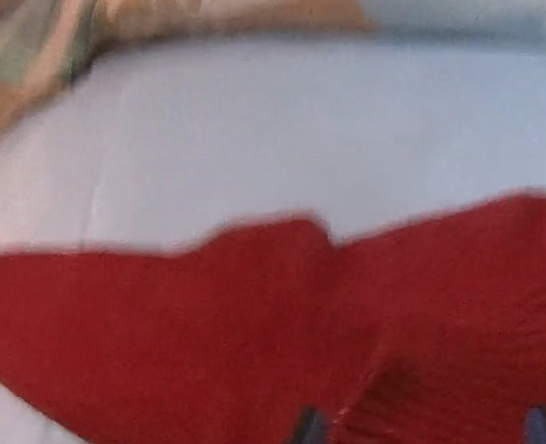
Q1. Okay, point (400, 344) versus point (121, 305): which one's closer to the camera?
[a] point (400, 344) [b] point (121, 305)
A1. a

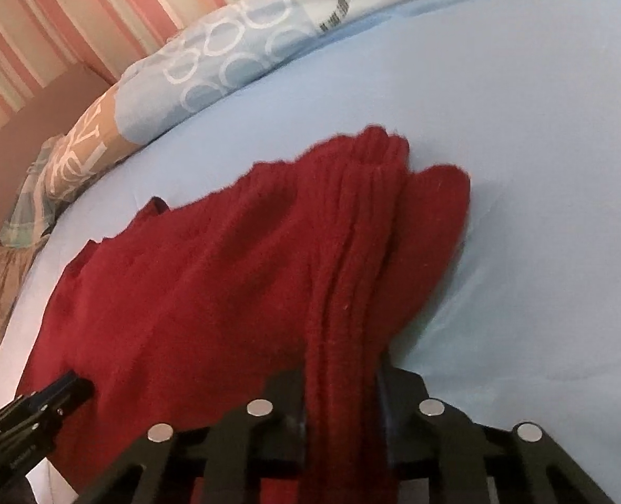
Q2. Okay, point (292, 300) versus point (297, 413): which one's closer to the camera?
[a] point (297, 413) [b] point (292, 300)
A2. a

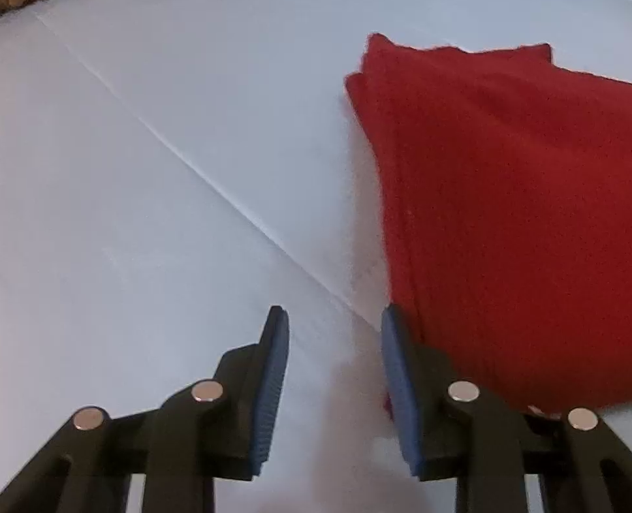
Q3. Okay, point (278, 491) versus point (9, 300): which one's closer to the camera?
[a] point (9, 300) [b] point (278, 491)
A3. b

